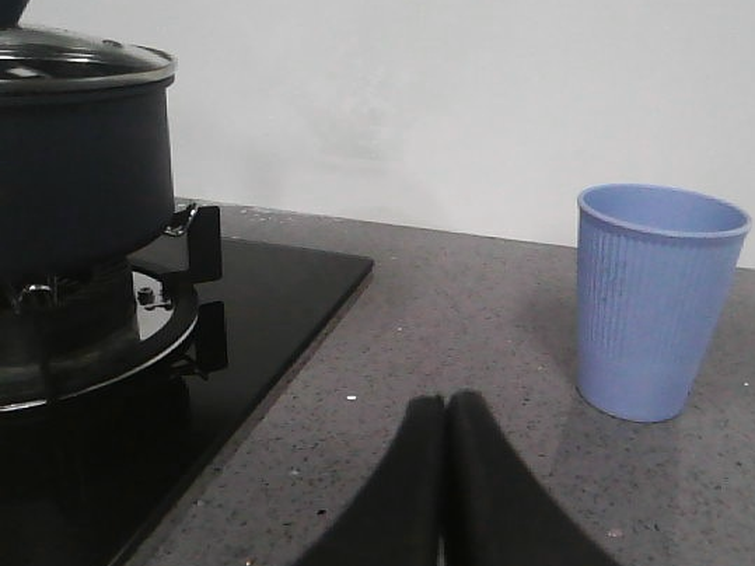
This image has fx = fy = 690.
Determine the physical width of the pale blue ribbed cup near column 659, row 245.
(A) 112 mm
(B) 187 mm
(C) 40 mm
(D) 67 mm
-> D
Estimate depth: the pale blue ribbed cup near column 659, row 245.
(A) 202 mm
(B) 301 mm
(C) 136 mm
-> B
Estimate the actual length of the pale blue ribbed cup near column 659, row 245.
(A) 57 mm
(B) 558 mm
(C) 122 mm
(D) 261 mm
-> C
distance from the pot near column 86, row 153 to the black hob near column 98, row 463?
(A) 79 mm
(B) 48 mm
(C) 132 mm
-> C
